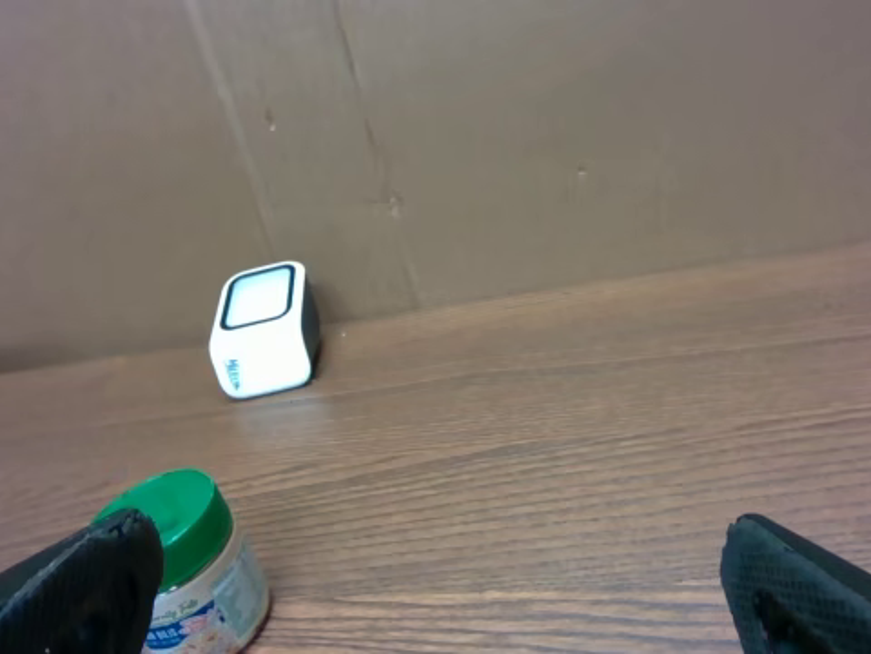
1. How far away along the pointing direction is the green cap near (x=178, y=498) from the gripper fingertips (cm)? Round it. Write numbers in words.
sixteen centimetres
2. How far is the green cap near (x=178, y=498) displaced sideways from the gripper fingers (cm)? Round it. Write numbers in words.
thirteen centimetres left
